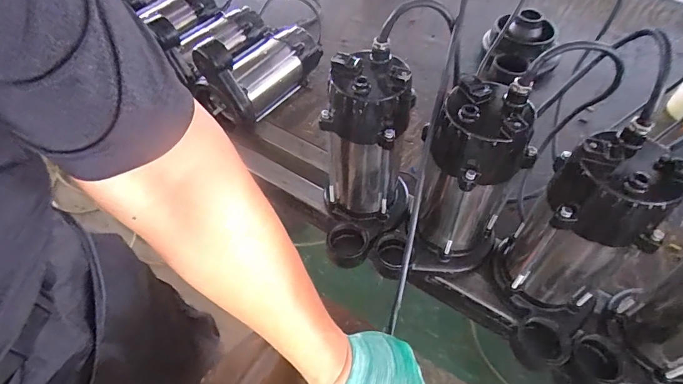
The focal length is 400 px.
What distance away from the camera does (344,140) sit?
1.456ft

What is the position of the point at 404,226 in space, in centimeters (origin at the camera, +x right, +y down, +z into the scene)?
(8.7, 4.7, 55.5)

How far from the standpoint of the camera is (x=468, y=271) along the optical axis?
51.8 centimetres

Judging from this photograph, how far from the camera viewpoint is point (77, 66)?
19.9 cm

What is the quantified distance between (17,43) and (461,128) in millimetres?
322

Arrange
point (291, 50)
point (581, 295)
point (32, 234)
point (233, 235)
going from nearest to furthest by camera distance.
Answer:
point (233, 235) → point (32, 234) → point (581, 295) → point (291, 50)

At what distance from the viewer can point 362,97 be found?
15.94 inches

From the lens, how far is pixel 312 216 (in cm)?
61.6

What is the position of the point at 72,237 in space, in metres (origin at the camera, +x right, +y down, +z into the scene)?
(-0.290, 0.049, 0.430)

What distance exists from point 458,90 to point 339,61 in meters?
0.12

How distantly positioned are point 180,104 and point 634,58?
36.35 inches

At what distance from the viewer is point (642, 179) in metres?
0.32

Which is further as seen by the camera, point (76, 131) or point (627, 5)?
point (627, 5)

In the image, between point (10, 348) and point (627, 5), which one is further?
point (627, 5)

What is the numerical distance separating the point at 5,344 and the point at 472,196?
1.405ft

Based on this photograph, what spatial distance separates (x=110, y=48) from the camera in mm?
209

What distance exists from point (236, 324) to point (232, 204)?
583 millimetres

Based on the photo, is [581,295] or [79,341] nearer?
[79,341]

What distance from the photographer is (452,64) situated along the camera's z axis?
16.86 inches

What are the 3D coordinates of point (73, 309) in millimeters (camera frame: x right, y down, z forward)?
(-274, 120, 409)

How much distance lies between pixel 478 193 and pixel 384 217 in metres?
0.16

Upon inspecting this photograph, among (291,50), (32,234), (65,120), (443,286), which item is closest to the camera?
(65,120)

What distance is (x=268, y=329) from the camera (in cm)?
34.1
